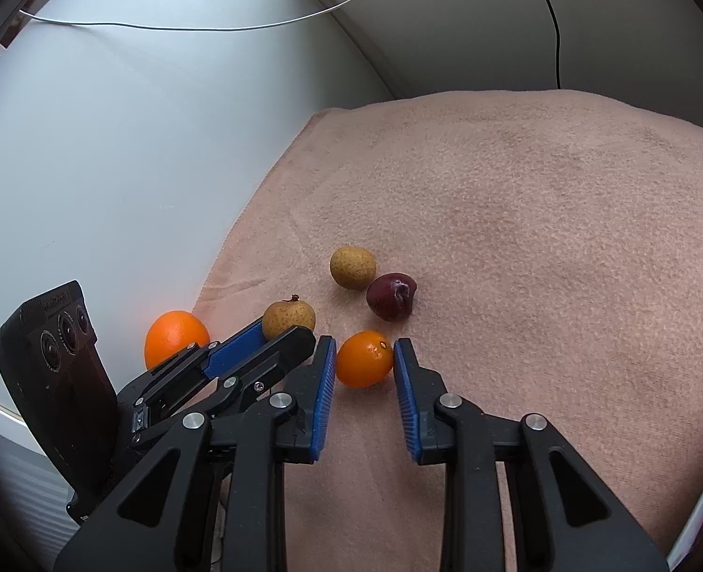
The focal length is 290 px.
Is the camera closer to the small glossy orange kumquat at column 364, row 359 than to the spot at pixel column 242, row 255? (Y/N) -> Y.
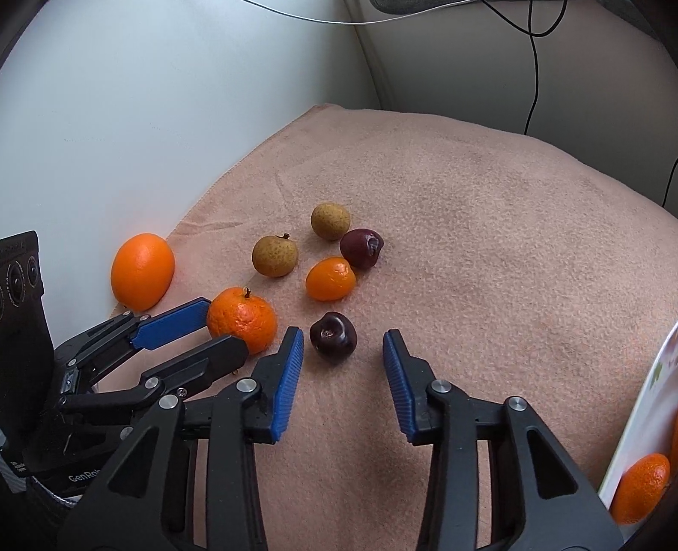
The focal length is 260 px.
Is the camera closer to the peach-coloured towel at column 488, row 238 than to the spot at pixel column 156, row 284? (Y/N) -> Y.
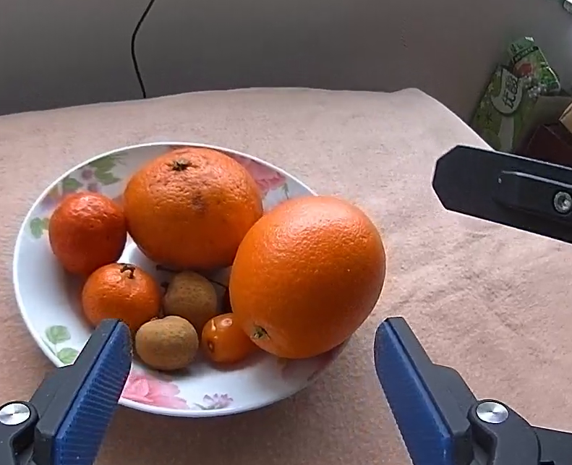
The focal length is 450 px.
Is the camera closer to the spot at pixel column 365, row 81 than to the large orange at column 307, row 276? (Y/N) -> N.
